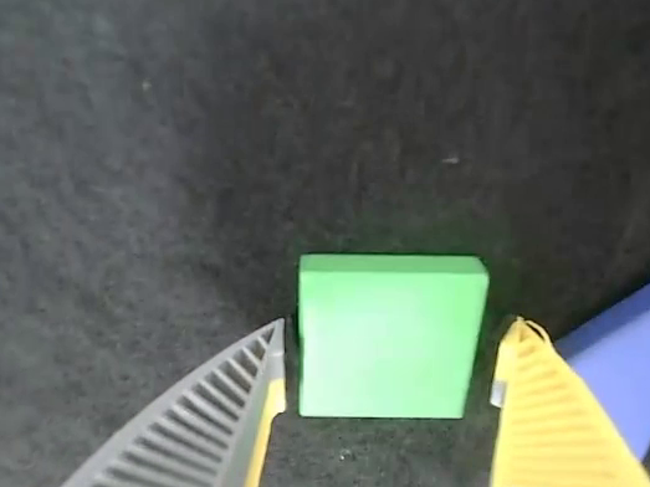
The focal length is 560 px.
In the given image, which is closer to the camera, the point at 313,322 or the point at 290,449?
the point at 313,322

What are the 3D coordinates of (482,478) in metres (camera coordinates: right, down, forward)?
(0.041, 0.061, 0.146)

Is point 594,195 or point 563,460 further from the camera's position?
point 594,195

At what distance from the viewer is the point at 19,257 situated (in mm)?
115

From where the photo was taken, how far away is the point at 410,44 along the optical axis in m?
0.100

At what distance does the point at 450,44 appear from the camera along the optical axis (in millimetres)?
101

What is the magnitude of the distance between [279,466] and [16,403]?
0.064m

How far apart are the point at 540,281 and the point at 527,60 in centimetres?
4.7

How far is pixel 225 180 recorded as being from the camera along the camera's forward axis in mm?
109

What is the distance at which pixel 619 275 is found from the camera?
12.4 centimetres

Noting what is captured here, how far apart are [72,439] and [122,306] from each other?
0.135 feet

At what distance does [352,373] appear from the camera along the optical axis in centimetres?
12.4

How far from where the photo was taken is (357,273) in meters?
0.114

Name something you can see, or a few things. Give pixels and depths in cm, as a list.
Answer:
- loose blue triangle (644,347): 11.9 cm
- green square (392,337): 12.0 cm

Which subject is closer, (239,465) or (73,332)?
(239,465)

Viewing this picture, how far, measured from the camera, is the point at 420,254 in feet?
0.394

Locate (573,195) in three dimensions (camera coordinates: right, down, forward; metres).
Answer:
(0.050, -0.010, 0.116)

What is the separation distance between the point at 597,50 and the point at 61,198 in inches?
4.10
